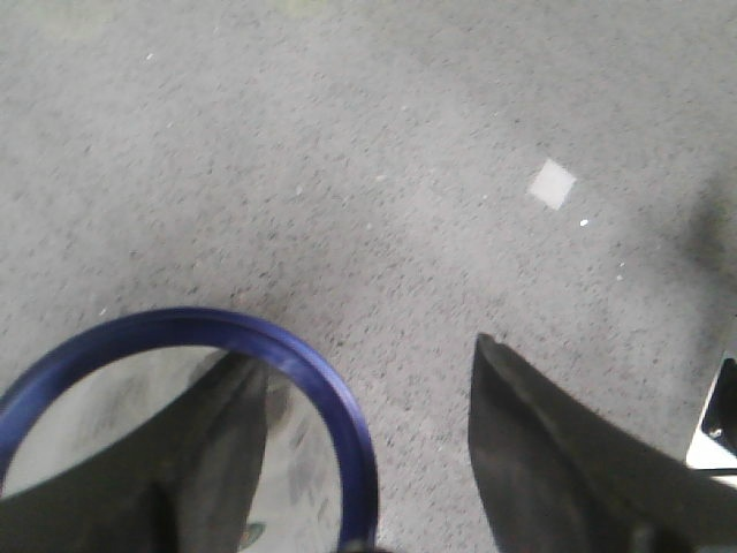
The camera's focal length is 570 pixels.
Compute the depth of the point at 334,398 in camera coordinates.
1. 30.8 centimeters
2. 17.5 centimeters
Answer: 2
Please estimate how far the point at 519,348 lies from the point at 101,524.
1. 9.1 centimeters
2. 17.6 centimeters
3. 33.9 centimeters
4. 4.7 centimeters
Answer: 3
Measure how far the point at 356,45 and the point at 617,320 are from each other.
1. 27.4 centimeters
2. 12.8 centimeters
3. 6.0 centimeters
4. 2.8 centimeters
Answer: 1
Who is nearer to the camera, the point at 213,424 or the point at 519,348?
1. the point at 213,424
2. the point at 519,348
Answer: 1
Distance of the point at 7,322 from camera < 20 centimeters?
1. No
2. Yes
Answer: 1
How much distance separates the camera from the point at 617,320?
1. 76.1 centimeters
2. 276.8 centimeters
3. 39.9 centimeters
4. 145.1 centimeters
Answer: 3
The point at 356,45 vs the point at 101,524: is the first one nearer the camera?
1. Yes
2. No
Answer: 2
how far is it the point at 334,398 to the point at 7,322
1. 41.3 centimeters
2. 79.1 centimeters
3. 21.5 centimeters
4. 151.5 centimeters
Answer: 3
